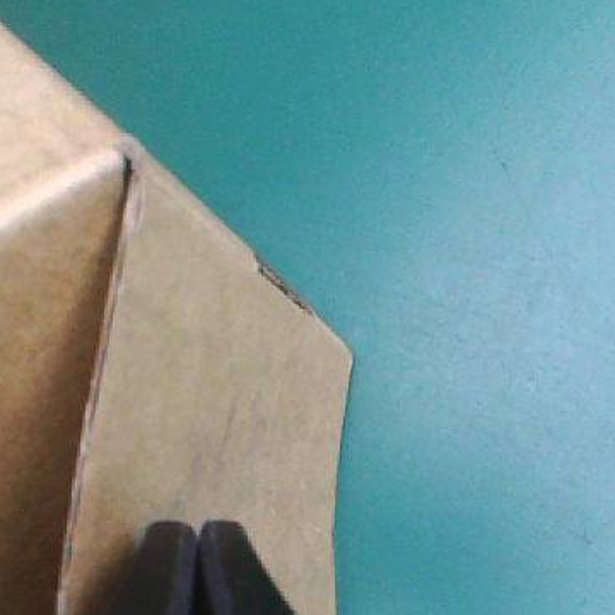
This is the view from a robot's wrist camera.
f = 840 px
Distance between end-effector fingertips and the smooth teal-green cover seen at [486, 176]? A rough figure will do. roughly 0.20 m
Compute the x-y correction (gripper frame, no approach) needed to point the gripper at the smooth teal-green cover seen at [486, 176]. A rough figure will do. right 0.10 m, up 0.03 m
